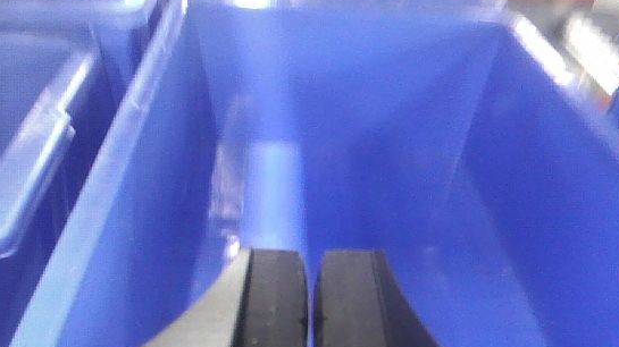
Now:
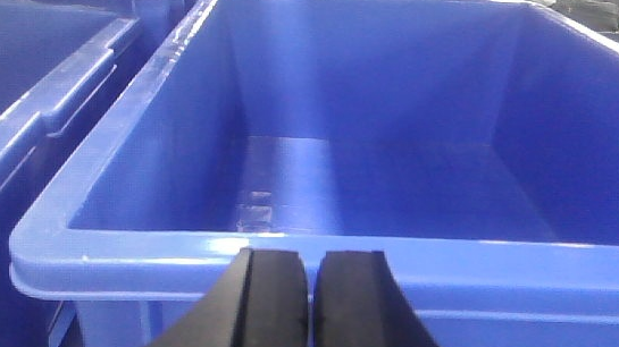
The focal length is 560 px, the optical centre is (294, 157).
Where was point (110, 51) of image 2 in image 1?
[66, 117]
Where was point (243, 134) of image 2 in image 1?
[213, 143]
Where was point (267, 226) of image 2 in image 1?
hidden
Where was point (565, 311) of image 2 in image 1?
out of view
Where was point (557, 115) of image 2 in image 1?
[525, 153]
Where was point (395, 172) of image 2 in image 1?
[365, 191]
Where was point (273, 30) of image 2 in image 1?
[243, 41]
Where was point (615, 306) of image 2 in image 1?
out of view
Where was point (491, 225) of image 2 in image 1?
[453, 259]
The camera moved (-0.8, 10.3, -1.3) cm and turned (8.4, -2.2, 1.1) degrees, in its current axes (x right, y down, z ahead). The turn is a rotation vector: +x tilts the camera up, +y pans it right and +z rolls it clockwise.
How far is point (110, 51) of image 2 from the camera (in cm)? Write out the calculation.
Match in image 1: (66, 117)
Lens distortion: small
With the camera's turn undone = (66, 117) rotated by (-8.4, 2.2, -1.1) degrees = (91, 203)
Disparity in y = 203 - 51 = 152 px
Pixels from centre = 203 - 157 = 46 px
Depth = (focal length * move down - pixels from centre * move ahead) / disparity = (560 * 10.3 - 46 * (-1.3)) / 152 = (5768 - (-59.8)) / 152 = 5827.8 / 152 = 38.3 cm
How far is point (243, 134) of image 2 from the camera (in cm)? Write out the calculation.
Match in image 1: (213, 143)
Lens distortion: small
With the camera's turn undone = (213, 143) rotated by (-8.4, 2.2, -1.1) degrees = (235, 227)
Disparity in y = 227 - 134 = 93 px
Pixels from centre = 227 - 157 = 70 px
Depth = (focal length * move down - pixels from centre * move ahead) / disparity = (560 * 10.3 - 70 * (-1.3)) / 93 = (5768 - (-91)) / 93 = 5859 / 93 = 63.0 cm
